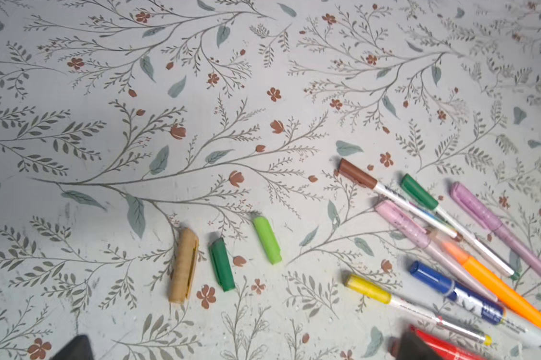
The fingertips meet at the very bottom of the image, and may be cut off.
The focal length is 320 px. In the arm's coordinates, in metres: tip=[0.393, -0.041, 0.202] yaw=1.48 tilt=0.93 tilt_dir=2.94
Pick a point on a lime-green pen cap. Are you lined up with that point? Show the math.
Lime-green pen cap: at (265, 235)
Spot straight below the gripper: (204, 343)
Gap right in the picture ≈ 0.051 m
Gap up in the picture ≈ 0.081 m
Picture right, in the arm's axes = (cos(yaw), sin(yaw)) = (cos(1.48), sin(1.48)) = (0.091, 0.996)
Picture up, in the arm's axes = (-sin(yaw), cos(yaw)) = (-0.996, 0.091)
Move = gap right × picture right + gap up × picture up = 0.051 × (0.091, 0.996) + 0.081 × (-0.996, 0.091) = (-0.076, 0.058) m
Goal = tip + move = (0.393, -0.041) + (-0.076, 0.058) = (0.317, 0.017) m
Length of the move = √((-0.076)² + 0.058²) = 0.096 m
Lined up (within 0.02 m)? 0.096 ≥ 0.02, so no
